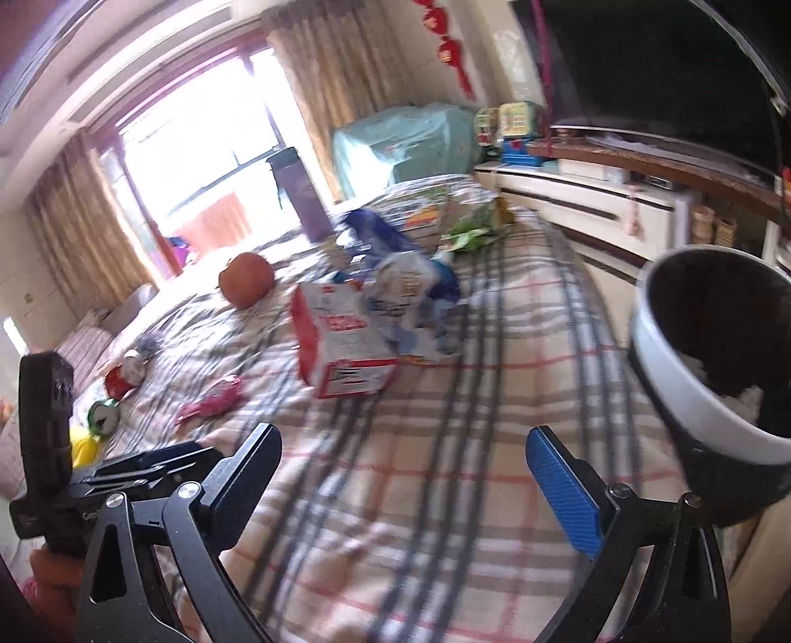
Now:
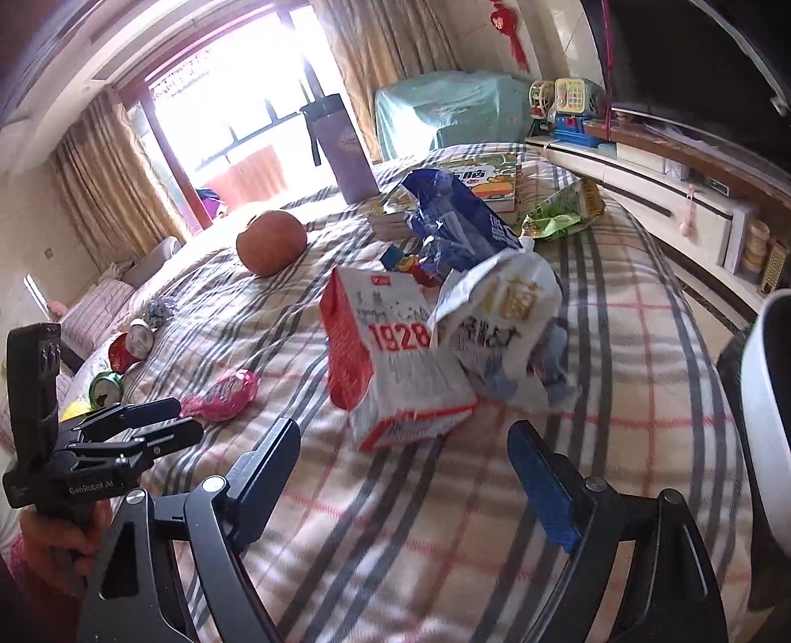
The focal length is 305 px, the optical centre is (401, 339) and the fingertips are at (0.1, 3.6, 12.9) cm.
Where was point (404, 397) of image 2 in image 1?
[343, 353]
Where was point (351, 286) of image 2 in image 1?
[307, 294]
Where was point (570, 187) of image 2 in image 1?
[485, 206]
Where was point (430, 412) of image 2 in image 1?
[362, 361]
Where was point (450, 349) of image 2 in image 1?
[374, 326]
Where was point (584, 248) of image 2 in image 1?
[493, 252]
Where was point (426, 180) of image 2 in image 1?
[357, 219]
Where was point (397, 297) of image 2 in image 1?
[341, 299]
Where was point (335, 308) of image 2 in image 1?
[298, 311]
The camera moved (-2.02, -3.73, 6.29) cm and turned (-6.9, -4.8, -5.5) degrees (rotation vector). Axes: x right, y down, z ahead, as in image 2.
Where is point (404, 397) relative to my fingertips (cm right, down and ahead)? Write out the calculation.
In image 1: (343, 353)
Lens distortion: small
With the camera's turn undone = (343, 353) rotated by (6.9, 4.8, 5.5) degrees = (370, 312)
Shift in y = 312 - 397 = -85 px
Pixels from centre = 312 - 339 = -27 px
Depth = (focal length * move down - pixels from centre * move ahead) / shift = (305 * (-3.73) - (-27) * 6.29) / (-85) = (-1137.65 - (-169.83)) / (-85) = -967.82 / (-85) = 11.4 cm
Right of the camera = (x - centre x) * depth / focal length = (404 - 401) * 11.4 / 305 = 0.1 cm
Down from the camera = (y - centre y) * depth / focal length = (397 - 339) * 11.4 / 305 = 2.2 cm
From the fingertips = (right, down, depth) - fingertips = (0.1, 2.2, 11.4) - (0.1, 3.6, 12.9) = (0.0, -1.4, -1.5) cm
Between the fingers? maybe
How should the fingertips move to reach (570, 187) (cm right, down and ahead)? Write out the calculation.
In image 1: (485, 206)
Lens distortion: too large to triangulate
Estimated depth ~ 22.7 cm
Right of the camera ~ 15.8 cm
Down from the camera ~ -14.2 cm
From the fingertips = (right, down, depth) - fingertips = (15.8, -14.2, 22.7) - (0.1, 3.6, 12.9) = (15.7, -17.8, 9.8) cm
Between the fingers? no
